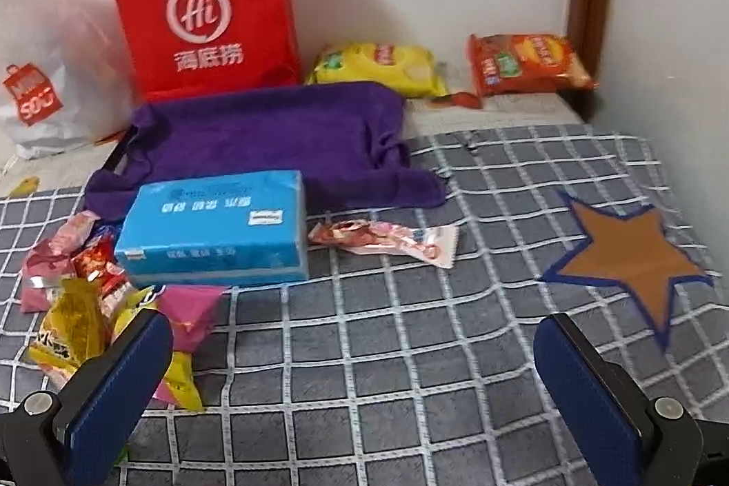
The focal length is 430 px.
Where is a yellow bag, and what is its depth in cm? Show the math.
Position in the image: (381, 63)
Edges: (313, 65), (442, 74)
Size in the image = sqrt((442 - 313)^2 + (74 - 65)^2) = 129 px
Actual size ≈ 17.7 cm
Distance = focal length * actual size / size in the image = 430 * 17.7 / 129 = 59.0 cm
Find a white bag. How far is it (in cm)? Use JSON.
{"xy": [27, 67], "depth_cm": 42.8}
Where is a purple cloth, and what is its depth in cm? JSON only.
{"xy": [276, 136], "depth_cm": 50.5}
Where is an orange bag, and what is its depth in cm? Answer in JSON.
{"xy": [528, 61], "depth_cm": 56.7}
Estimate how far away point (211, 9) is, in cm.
47.0
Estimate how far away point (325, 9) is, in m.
0.60
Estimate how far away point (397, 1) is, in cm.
59.9
